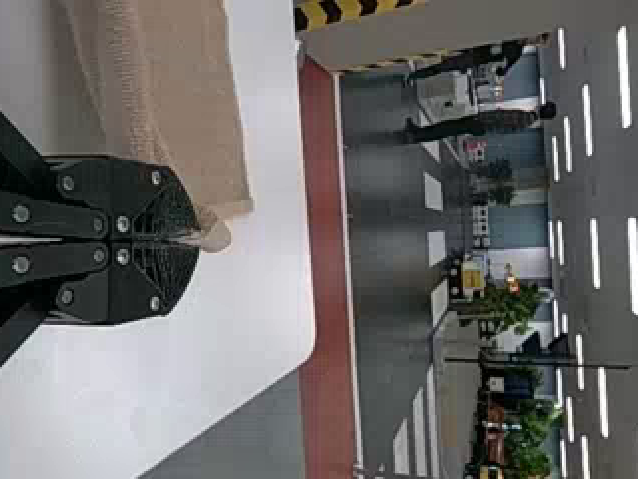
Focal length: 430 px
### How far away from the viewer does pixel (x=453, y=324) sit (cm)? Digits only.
808

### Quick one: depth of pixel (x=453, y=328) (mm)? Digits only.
8039

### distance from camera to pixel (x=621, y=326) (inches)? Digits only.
240

